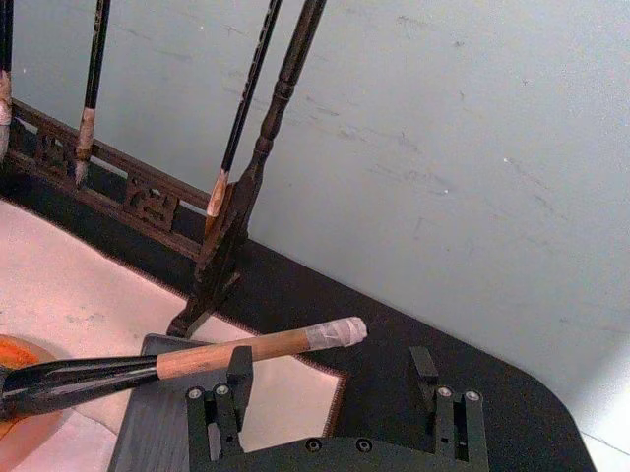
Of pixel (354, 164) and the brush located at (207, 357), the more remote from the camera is pixel (354, 164).
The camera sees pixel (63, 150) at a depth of 32.1cm.
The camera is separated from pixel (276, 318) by 37.5cm.
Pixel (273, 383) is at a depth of 30.2cm.
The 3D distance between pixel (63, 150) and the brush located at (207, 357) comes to 23.5cm.
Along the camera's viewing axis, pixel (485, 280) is 43.3cm out.
